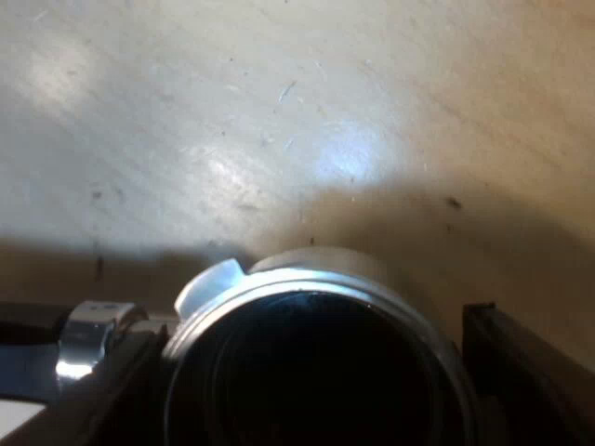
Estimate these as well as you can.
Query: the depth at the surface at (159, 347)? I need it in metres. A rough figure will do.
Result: 0.10
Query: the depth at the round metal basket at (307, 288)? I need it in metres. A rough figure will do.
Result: 0.10
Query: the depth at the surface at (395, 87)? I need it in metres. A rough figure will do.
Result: 0.15
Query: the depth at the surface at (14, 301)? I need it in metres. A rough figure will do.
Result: 0.19
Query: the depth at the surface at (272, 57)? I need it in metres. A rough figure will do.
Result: 0.15
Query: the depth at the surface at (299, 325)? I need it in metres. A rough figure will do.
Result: 0.13
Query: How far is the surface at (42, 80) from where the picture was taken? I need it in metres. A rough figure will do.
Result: 0.17
